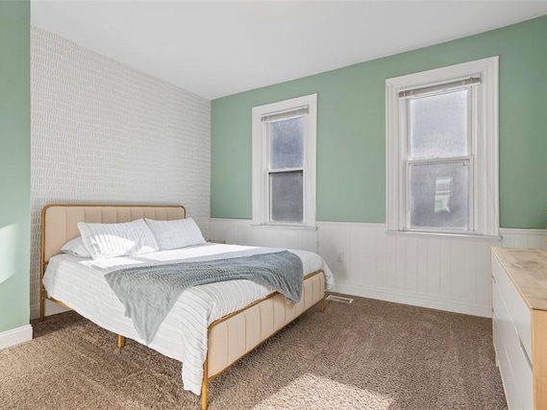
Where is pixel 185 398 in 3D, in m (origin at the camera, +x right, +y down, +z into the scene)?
(-0.49, 1.07, 1.57)

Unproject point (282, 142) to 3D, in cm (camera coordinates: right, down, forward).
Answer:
(13, -88, 397)

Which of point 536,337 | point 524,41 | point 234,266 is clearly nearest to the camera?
point 536,337

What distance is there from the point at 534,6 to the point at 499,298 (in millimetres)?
2477

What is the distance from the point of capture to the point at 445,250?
279cm

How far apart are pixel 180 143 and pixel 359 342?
3.40m

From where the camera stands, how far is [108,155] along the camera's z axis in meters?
3.28

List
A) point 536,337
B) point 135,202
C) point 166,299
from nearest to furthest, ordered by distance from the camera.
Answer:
point 536,337, point 166,299, point 135,202

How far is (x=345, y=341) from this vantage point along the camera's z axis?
221 cm

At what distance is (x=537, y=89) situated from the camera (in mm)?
2403

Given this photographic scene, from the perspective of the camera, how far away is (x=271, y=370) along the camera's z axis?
1.83 m

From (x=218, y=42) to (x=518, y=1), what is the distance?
8.72 ft

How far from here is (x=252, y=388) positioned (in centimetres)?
165

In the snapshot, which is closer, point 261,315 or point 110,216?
point 261,315

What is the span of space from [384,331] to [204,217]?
3.07 m

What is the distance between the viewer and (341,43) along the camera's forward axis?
2886 mm

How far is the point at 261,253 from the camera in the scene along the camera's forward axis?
2.62m

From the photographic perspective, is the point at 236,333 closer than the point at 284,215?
Yes

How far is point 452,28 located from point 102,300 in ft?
12.4

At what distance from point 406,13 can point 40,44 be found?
11.1 feet

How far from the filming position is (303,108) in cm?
369

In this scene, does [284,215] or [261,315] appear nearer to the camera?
[261,315]

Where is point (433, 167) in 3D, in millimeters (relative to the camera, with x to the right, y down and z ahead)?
(1715, -402, 2945)
